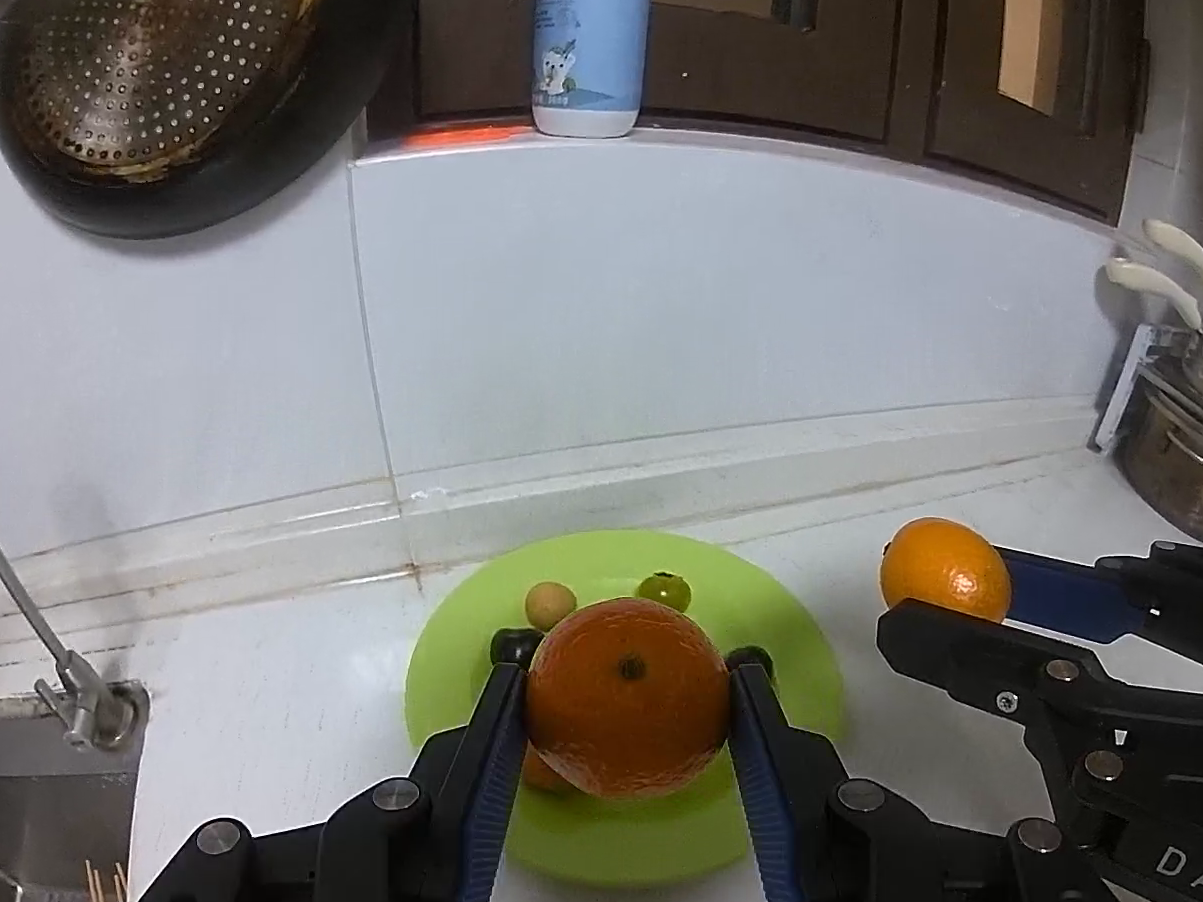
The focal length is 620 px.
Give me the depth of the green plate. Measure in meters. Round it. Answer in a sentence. I'd estimate 0.32 meters.
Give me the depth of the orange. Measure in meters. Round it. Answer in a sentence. I'd estimate 0.10 meters.
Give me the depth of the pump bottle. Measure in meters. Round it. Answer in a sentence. I'd estimate 0.22 meters.
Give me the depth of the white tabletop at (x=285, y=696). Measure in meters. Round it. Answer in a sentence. I'd estimate 0.29 meters.
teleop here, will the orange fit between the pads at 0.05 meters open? yes
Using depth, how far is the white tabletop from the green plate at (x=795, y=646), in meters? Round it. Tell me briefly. Around 0.28 meters, point to point.
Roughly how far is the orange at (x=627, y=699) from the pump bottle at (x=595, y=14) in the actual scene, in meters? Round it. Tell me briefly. approx 0.31 meters
